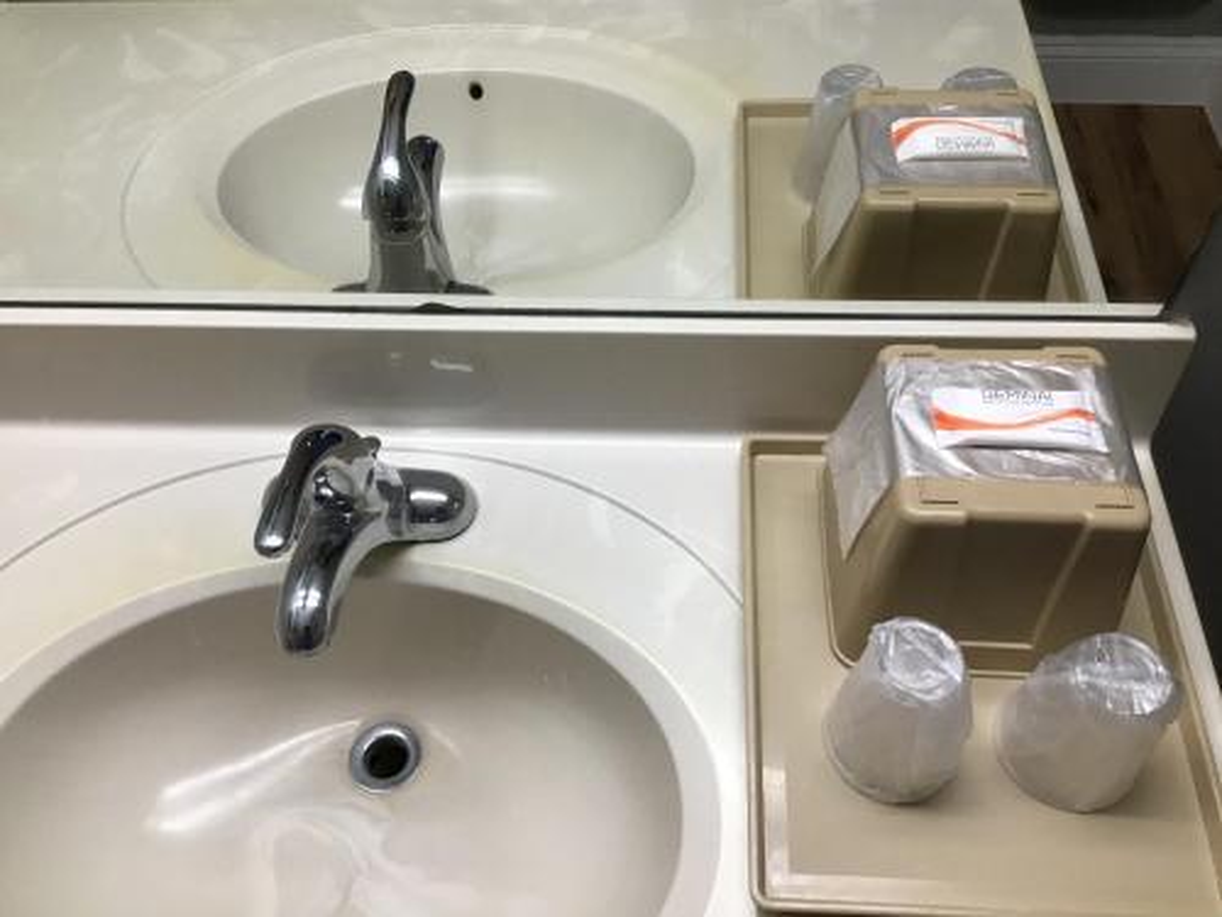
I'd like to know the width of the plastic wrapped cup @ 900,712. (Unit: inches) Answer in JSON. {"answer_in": 2.6}
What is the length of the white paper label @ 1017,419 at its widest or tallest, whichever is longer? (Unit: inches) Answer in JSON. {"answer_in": 3.4}
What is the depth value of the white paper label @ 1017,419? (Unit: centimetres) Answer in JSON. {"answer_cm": 88.4}
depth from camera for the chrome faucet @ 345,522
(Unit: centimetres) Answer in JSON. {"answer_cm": 93.8}
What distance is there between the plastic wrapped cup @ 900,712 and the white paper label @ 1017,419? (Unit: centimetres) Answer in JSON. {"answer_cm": 17.0}
